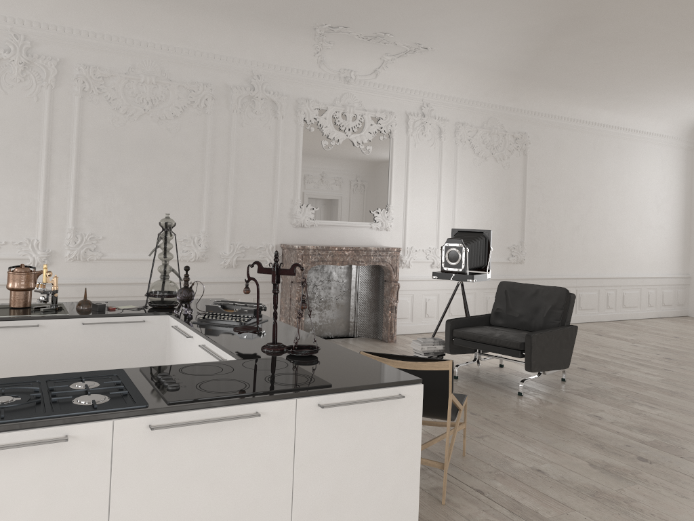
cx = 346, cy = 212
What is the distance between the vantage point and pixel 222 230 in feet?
23.5

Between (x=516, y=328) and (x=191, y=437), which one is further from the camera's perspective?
(x=516, y=328)

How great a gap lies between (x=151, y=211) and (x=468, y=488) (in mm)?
4665

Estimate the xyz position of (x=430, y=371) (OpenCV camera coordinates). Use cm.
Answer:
(48, 91, 344)

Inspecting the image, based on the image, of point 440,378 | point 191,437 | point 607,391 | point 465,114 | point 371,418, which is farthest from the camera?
point 465,114

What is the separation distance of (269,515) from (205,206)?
522cm

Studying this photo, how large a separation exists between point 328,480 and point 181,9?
18.6ft

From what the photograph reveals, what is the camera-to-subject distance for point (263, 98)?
736 centimetres

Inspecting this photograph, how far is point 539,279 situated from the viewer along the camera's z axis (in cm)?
974

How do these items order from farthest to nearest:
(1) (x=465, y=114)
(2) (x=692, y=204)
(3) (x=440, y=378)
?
(2) (x=692, y=204) → (1) (x=465, y=114) → (3) (x=440, y=378)

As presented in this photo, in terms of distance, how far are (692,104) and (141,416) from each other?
10.9 meters

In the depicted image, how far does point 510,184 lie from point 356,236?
9.60ft

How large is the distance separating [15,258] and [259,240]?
8.66 ft

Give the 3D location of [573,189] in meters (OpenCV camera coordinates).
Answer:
(3.85, -0.39, 10.17)

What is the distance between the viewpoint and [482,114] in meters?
9.16

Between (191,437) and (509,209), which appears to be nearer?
(191,437)

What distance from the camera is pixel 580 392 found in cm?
574

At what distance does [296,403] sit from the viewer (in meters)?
2.20

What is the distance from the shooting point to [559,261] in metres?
10.0

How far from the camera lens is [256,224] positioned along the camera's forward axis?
738 cm

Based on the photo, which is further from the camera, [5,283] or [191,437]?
[5,283]

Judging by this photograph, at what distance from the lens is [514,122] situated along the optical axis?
950cm

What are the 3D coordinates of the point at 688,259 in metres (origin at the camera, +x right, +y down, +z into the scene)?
(6.74, 0.92, 11.81)
